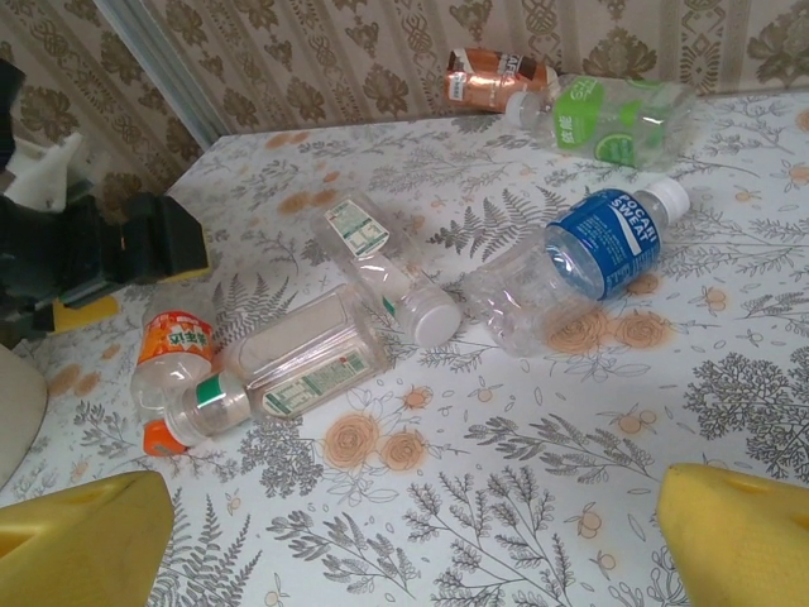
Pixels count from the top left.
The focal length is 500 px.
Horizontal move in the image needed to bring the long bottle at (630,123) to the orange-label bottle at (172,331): left.
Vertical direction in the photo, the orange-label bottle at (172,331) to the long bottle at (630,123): up.
